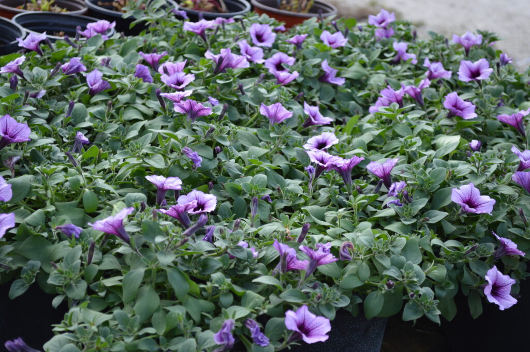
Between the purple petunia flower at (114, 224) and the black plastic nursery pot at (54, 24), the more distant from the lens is the black plastic nursery pot.
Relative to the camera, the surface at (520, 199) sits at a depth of 109 cm.
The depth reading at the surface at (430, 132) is 124 cm.
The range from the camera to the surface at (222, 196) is 106 cm.
